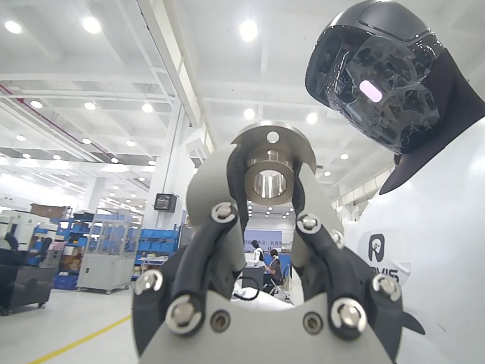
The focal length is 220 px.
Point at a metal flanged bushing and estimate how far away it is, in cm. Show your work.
Position in the image: (274, 147)
Edge pixels: (265, 121), (288, 201)
Size in the image = √((288 - 265)² + (201 - 121)²) = 83 px
Actual size ≈ 4.9 cm
Distance from the camera = focal length · actual size / size in the image = 220 · 4.9 / 83 = 13.0 cm
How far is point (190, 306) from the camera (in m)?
0.060
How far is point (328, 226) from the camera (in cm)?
9.0
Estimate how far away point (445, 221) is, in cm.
18.9
